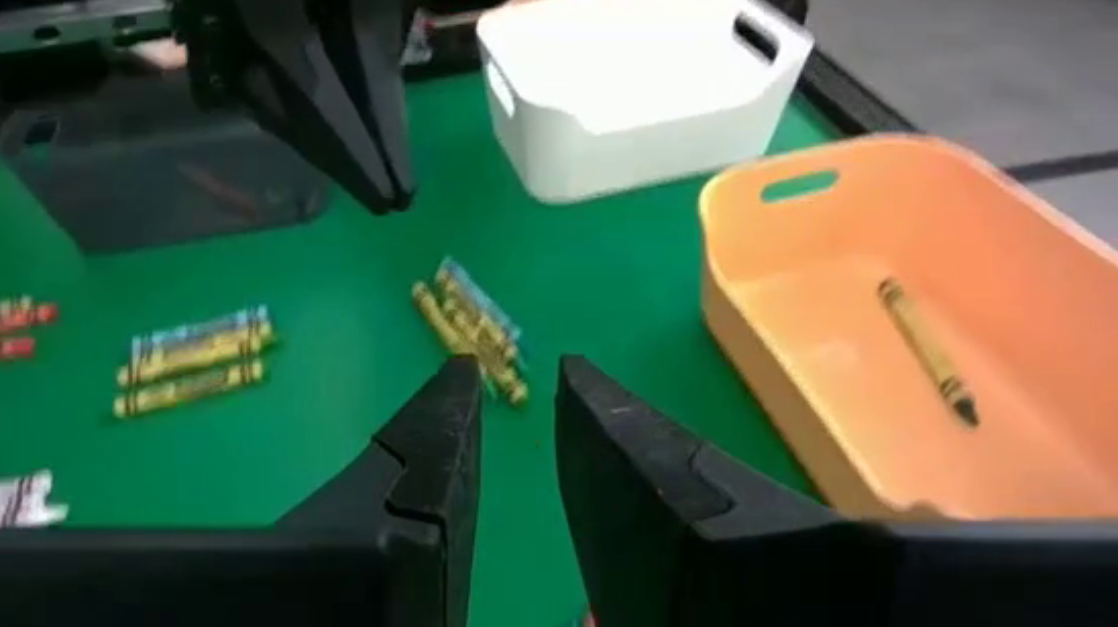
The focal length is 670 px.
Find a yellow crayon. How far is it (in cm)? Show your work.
Position in the image: (210, 383)
Edges: (115, 409), (260, 368)
Apparent size = sqrt((260 - 115)**2 + (409 - 368)**2) = 151 px
True size ~ 7.7 cm
Depth = focal length * true size / apparent size = 670 * 7.7 / 151 = 34.2 cm
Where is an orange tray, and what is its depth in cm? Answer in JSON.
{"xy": [911, 214], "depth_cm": 35.3}
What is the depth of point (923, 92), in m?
2.029
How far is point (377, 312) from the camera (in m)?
0.389
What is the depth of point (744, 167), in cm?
33.1
